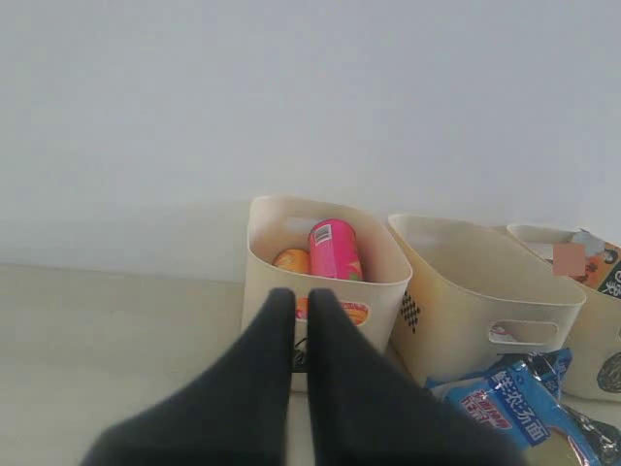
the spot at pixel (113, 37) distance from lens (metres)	0.57
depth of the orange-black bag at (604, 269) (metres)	0.68
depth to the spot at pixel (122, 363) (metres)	0.51
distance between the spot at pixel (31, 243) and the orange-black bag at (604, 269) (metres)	0.80
